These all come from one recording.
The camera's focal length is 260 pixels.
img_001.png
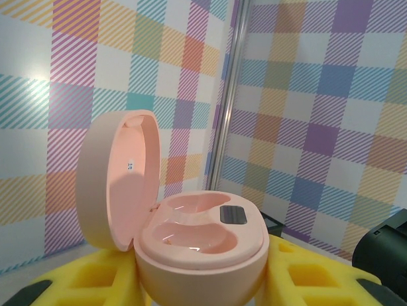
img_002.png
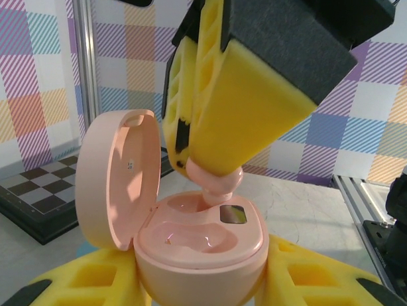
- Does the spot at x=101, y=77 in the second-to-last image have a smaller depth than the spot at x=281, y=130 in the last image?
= Nope
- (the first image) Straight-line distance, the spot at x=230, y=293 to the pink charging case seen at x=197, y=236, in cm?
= 1.8
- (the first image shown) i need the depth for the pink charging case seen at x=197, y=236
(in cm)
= 7.6
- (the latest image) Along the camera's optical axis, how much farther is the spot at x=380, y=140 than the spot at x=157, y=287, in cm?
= 59.7
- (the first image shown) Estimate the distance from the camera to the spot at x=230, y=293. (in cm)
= 6.2
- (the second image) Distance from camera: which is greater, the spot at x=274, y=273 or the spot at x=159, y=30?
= spot at x=159, y=30
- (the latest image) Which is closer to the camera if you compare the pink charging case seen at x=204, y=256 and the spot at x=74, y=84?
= pink charging case seen at x=204, y=256
